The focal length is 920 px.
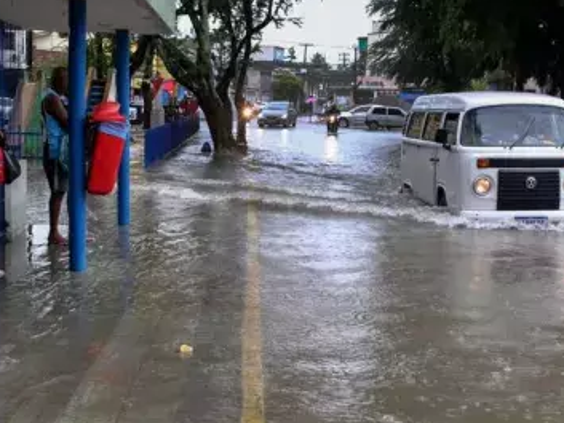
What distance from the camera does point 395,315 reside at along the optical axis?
765 centimetres

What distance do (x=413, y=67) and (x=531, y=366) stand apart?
48370mm

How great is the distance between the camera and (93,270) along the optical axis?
9090 mm

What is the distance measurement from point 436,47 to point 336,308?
1457 inches

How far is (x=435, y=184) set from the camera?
46.4 feet

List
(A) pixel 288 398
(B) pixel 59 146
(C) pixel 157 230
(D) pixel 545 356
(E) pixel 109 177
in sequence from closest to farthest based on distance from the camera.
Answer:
(A) pixel 288 398
(D) pixel 545 356
(E) pixel 109 177
(B) pixel 59 146
(C) pixel 157 230

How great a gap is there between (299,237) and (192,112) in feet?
118

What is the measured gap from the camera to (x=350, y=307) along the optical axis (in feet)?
25.9

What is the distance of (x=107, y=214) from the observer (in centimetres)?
1346

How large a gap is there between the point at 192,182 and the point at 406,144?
5004 mm

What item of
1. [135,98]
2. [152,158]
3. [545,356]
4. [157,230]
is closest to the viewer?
[545,356]

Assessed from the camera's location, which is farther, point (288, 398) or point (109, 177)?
point (109, 177)

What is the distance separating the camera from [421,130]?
15.4m

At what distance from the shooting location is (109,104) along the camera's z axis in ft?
27.4

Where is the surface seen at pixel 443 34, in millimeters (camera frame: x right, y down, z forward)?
(4882, -5366, 27853)

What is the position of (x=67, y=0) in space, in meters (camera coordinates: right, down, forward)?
(-2.05, -2.01, 8.78)

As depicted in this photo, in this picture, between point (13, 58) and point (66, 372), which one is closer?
point (66, 372)

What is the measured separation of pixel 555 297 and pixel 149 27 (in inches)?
239

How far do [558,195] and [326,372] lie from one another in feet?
25.2

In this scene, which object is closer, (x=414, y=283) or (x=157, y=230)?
(x=414, y=283)

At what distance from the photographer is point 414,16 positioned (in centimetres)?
3351

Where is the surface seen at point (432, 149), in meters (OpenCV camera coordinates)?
(2.33, -0.97, 14.29)

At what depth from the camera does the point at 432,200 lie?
47.1 feet
